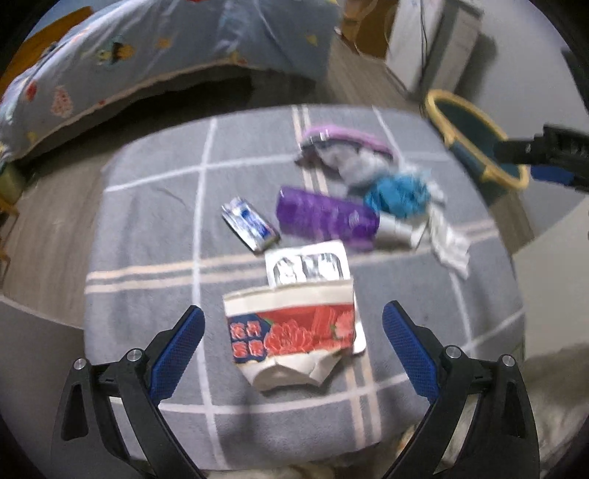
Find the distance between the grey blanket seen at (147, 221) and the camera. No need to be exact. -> 0.20 m
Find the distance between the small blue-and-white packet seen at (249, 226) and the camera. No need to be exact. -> 0.20 m
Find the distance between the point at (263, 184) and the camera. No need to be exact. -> 0.23 m
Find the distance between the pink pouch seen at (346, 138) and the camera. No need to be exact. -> 0.22 m
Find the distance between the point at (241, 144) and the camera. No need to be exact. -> 0.25 m
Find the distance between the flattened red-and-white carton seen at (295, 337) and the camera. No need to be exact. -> 0.14 m
